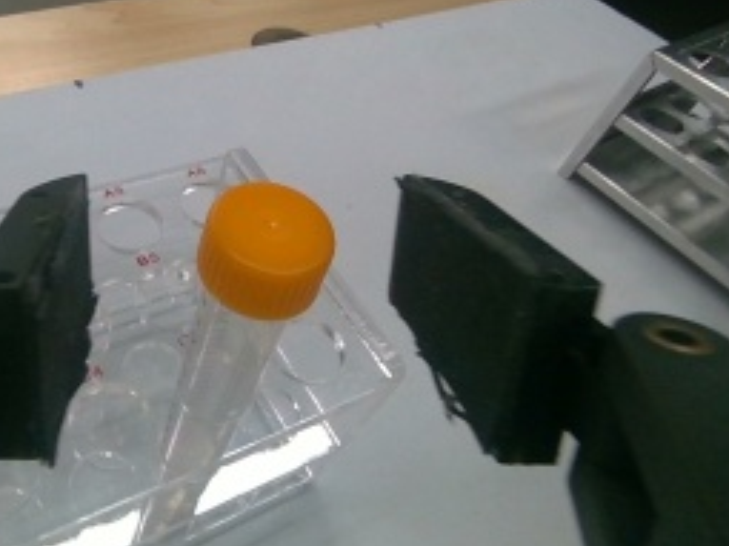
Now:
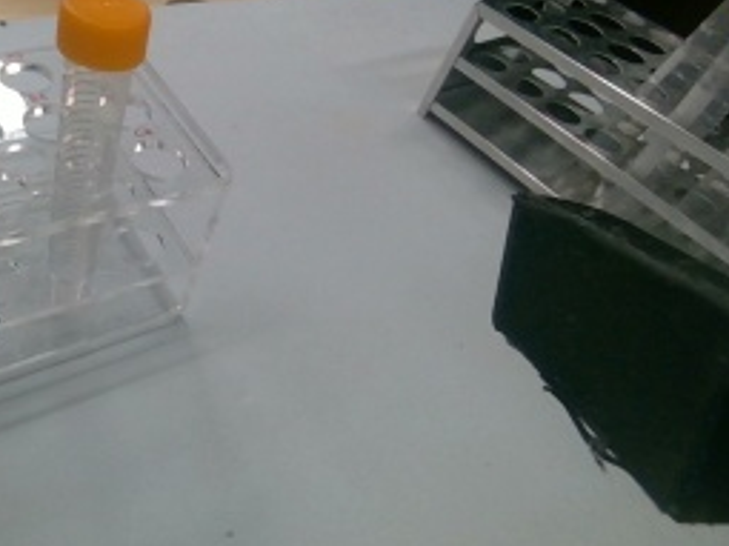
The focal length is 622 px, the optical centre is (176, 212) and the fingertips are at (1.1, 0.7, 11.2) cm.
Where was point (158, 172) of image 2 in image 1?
[307, 373]
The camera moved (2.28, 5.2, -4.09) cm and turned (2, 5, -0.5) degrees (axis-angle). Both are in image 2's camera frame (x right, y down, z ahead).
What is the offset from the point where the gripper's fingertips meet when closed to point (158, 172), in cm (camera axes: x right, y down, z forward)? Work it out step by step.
Same point in image 1: (307, 373)
Lens distortion: small
Corrected for the turn = (307, 373) rotated by (-2, -5, 0.5) degrees = (251, 395)
Parallax in y = 395 - 172 = 223 px
Pixels from centre = 395 - 212 = 183 px
Depth = (focal length · move down - pixels from centre · move ahead) / parallax = (622 · 5.2 - 183 · (-4.09)) / 223 = (3234.4 - (-748.47)) / 223 = 3982.87 / 223 = 17.9 cm
Right of the camera = (x - centre x) · depth / focal length = (158 - 176) · 17.9 / 622 = -0.5 cm
Down from the camera = (y - centre y) · depth / focal length = (172 - 212) · 17.9 / 622 = -1.2 cm
From the fingertips = (right, down, depth) - fingertips = (-0.5, -1.2, 17.9) - (1.1, 0.7, 11.2) = (-1.6, -1.9, 6.7) cm
Between the fingers? no
